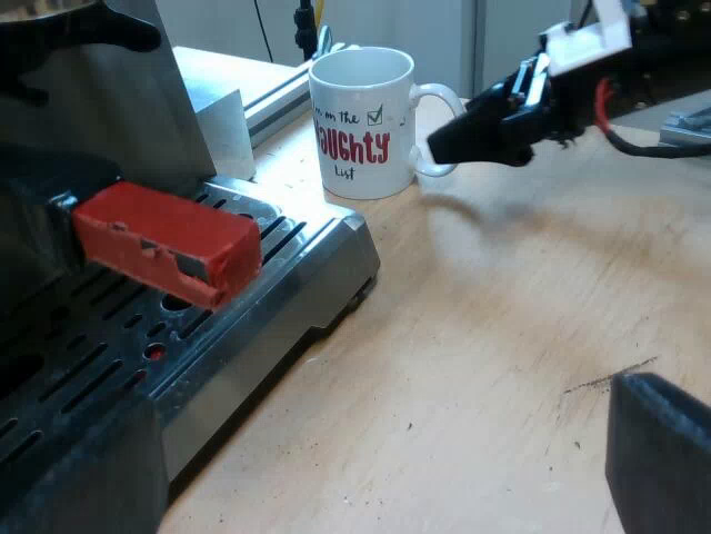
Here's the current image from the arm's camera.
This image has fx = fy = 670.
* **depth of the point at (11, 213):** 18.5 cm
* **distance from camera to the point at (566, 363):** 38.8 cm
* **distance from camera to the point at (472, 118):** 45.3 cm
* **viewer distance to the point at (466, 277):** 45.6 cm
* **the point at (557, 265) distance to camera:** 46.1 cm
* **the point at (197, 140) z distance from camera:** 46.0 cm
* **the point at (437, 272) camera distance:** 46.4 cm
